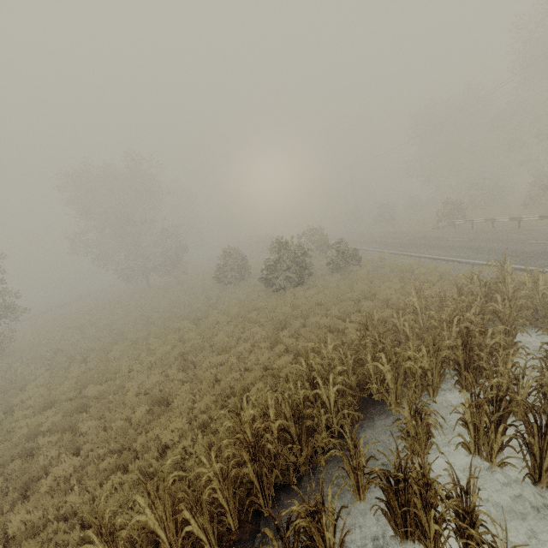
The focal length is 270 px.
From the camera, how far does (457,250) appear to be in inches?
690

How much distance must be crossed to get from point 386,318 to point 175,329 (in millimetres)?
12295

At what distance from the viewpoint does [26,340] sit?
2388 centimetres

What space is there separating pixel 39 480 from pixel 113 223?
30.1 m

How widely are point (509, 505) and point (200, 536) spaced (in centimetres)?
501

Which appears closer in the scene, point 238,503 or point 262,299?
point 238,503

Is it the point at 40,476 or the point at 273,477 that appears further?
the point at 40,476

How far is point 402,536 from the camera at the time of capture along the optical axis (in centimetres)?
416

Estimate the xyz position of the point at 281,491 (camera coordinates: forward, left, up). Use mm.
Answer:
(5406, -144, -4300)

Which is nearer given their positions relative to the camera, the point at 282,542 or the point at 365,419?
the point at 282,542

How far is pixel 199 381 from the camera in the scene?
9.71m

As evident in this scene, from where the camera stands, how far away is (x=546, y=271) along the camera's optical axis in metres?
11.3

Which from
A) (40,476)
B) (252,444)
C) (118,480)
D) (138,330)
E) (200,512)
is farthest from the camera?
(138,330)

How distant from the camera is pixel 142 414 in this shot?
8367 millimetres

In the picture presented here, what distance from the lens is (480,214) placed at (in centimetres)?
2911

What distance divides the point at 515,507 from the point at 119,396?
10.7 metres

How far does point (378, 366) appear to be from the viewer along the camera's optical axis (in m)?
6.76

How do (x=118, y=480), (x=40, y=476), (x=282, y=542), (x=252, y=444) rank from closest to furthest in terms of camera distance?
(x=282, y=542) → (x=252, y=444) → (x=118, y=480) → (x=40, y=476)
